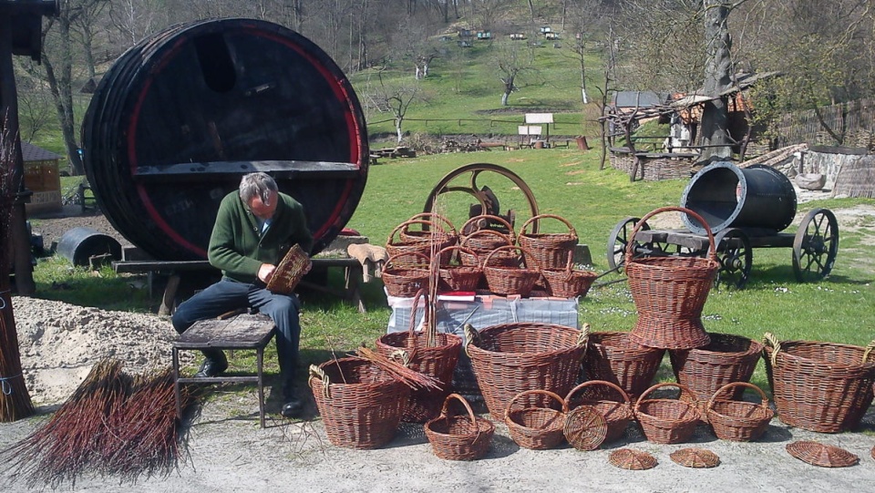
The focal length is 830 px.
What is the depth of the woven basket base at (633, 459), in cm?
453.5
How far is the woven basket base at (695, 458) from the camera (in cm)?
455.1
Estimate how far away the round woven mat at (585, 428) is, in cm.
474.6
